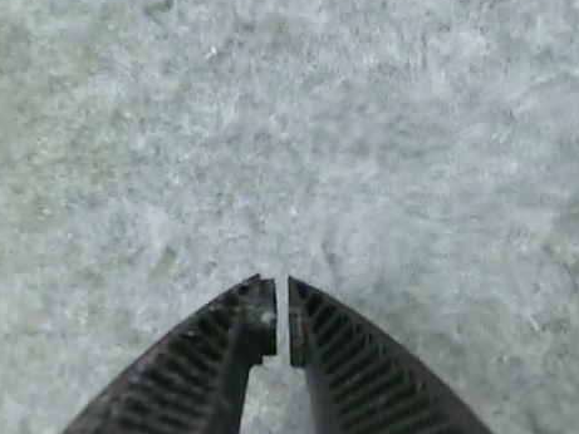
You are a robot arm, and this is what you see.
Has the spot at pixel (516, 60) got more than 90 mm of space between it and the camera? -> yep
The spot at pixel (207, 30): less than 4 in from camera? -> nope
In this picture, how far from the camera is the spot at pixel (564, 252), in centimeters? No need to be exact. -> around 16 cm
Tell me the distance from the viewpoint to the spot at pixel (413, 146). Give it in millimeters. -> around 168 mm
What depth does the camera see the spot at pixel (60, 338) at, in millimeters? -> around 148 mm
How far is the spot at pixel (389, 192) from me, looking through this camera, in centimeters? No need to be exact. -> around 16 cm
